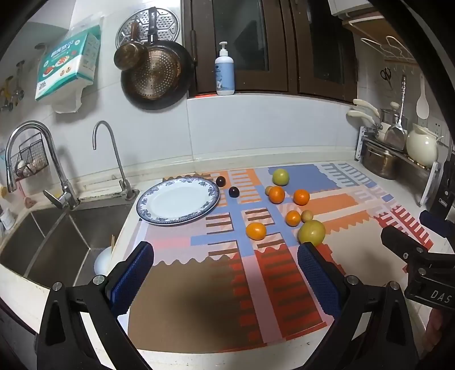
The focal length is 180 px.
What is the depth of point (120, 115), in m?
0.450
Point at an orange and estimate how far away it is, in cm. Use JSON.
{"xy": [275, 193], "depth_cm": 39.0}
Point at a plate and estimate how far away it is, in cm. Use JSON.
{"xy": [176, 201], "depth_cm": 43.7}
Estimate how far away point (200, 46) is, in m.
0.426
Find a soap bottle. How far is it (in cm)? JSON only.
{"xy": [223, 63], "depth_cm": 42.2}
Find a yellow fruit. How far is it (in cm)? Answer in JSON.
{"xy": [312, 231], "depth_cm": 26.5}
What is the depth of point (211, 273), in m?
0.255
